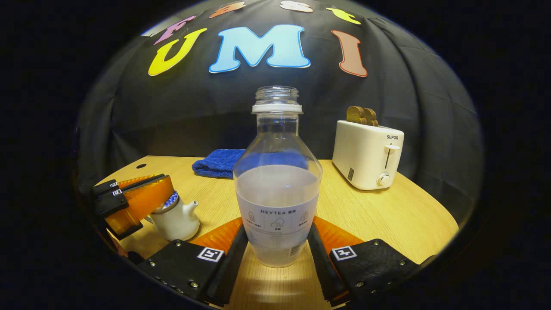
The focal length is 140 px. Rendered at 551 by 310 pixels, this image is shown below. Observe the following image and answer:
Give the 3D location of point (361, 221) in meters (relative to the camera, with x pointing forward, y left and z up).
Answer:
(0.181, -0.148, -0.124)

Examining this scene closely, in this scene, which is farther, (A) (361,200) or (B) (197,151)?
(B) (197,151)

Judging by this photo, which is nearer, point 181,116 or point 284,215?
point 284,215

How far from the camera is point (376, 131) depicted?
0.21 metres

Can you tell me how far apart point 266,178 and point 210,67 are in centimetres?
56.2

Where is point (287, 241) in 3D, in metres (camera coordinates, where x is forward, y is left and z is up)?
(0.084, -0.008, -0.070)

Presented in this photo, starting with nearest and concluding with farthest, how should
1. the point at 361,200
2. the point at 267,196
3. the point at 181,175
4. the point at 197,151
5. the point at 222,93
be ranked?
1. the point at 267,196
2. the point at 361,200
3. the point at 181,175
4. the point at 222,93
5. the point at 197,151

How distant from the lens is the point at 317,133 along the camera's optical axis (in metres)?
0.47

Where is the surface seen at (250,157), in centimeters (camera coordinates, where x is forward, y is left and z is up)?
(8.3, 1.6, 0.1)

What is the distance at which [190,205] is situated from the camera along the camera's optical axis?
15.1 cm

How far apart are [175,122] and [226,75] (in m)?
0.31

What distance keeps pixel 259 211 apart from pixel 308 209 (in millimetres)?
31

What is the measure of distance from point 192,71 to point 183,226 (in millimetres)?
601

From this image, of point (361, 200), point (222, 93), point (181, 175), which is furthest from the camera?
point (222, 93)

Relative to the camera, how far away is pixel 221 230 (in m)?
0.10

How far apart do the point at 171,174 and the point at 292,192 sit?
0.46 meters

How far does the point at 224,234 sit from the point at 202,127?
49.5 cm

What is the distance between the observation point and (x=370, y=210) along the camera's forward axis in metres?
0.20

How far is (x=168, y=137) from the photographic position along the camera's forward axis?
1.586 feet

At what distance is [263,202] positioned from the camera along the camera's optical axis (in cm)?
7.2

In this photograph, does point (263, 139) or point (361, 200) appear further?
point (361, 200)

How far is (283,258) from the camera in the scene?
9.6cm

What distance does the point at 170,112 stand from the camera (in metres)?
0.44
